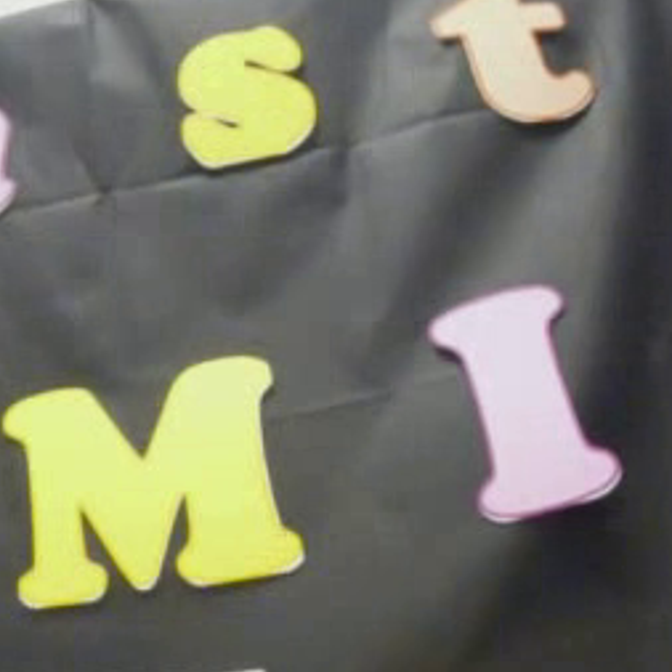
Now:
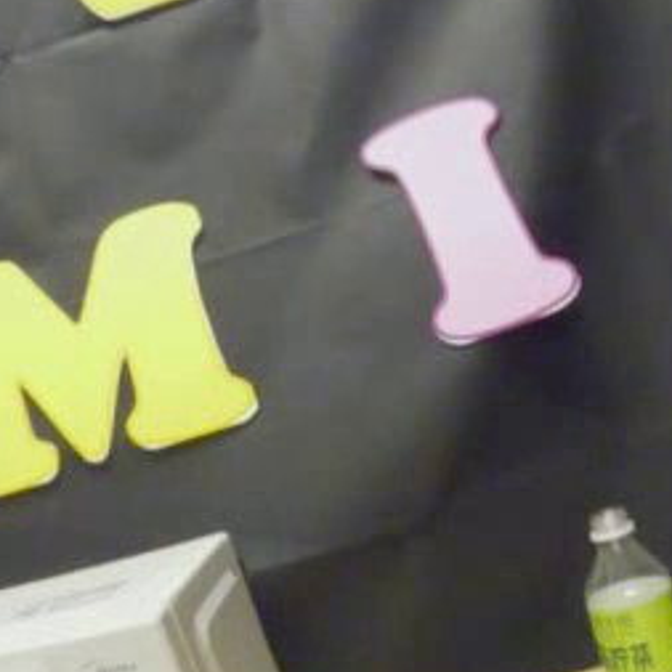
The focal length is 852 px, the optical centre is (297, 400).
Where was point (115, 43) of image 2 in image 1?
[211, 192]
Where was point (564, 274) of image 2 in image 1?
[606, 464]
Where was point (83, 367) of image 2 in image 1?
[142, 500]
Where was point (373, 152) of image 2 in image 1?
[440, 330]
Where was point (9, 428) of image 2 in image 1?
[63, 546]
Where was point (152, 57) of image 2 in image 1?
[244, 210]
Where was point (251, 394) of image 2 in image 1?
[298, 546]
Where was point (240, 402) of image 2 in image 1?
[288, 552]
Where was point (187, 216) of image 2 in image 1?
[259, 371]
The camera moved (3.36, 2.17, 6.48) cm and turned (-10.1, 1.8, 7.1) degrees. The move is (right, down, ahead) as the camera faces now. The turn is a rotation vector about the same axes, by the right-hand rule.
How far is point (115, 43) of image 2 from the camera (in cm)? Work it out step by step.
In image 1: (211, 192)
Lens distortion: too large to triangulate
Estimated depth ≈ 95.8 cm
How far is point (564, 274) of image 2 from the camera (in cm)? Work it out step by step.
In image 1: (606, 464)
Lens distortion: too large to triangulate
Estimated depth ≈ 84.4 cm
